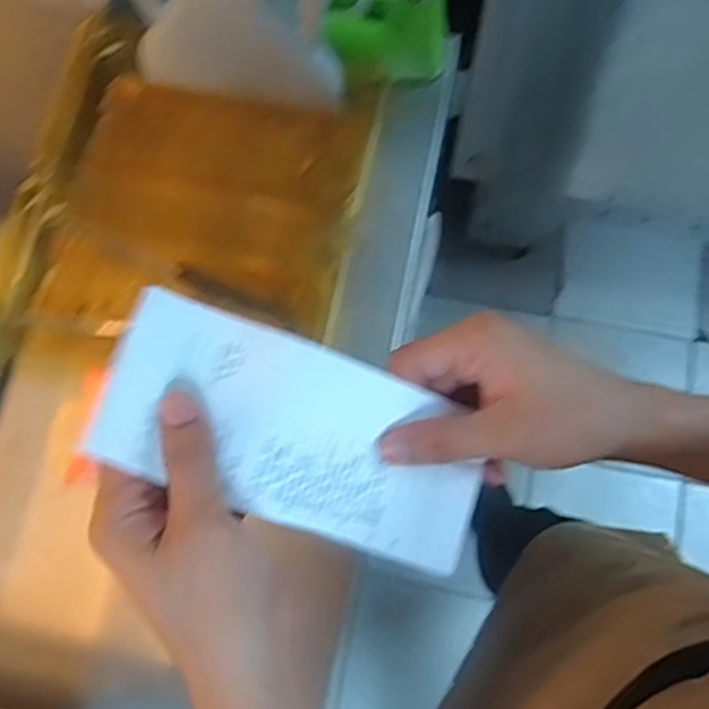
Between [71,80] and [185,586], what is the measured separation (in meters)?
0.59

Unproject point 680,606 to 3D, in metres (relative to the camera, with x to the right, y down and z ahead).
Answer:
(0.237, 0.183, 0.523)

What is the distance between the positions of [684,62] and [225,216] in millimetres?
654

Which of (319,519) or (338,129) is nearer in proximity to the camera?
(319,519)

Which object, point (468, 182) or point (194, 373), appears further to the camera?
point (468, 182)

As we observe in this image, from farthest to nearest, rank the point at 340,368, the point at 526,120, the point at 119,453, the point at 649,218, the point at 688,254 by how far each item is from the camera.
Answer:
1. the point at 688,254
2. the point at 649,218
3. the point at 526,120
4. the point at 340,368
5. the point at 119,453

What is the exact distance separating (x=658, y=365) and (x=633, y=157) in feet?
1.83

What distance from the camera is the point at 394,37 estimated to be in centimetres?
69.7

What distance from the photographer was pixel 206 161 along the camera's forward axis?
0.69 m

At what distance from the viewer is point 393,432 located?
0.33 m

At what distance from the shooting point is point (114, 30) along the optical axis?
0.71 m

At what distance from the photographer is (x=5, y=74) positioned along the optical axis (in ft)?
3.44

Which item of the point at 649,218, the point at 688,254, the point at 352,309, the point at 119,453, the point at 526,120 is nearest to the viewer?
the point at 119,453

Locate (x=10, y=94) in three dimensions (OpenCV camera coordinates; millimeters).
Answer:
(-512, -387, 1071)

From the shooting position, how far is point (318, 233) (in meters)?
0.68

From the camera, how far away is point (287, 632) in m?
1.34

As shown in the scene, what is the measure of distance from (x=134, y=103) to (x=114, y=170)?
0.288 ft

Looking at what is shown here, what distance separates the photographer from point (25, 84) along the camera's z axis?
1069 mm

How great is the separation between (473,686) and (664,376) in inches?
42.50

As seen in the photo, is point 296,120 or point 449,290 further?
point 449,290

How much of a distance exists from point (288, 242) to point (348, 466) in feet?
1.29

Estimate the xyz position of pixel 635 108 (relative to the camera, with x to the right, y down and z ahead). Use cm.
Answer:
(40.7, -35.6, 104.0)

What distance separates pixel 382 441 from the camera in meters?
0.34
